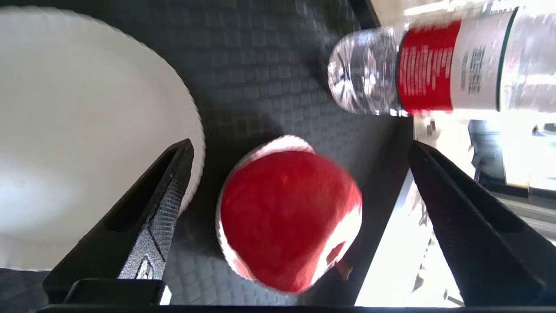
Of the two, the red fruit seen at [289, 219] and the surface at [288, 70], which is closest to the camera?
Answer:
the red fruit seen at [289, 219]
If you measured from the camera, would the surface at [345, 279] or the surface at [484, 272] be closer?
Answer:
The surface at [484, 272], it seems.
If I drew a straight line from the red fruit seen at [289, 219] to the surface at [509, 135], how long would it be? In millimetres, please.
Answer:
Looks like 1217 mm.
Camera distance of the surface at [509, 135]? In millimetres, please.
Answer:
1009 mm from the camera.
From where this photo was taken, how far away is the surface at [144, 246]? In millimetres, please.
Answer:
Roughly 77 mm from the viewpoint.
How far back from the lens is the surface at [239, 18]? In millimetres, please.
Answer:
Looks like 175 mm.
How far is the surface at [239, 18] located from the surface at [498, 208]? In millimetres, please.
Answer:
I'd say 165 mm.
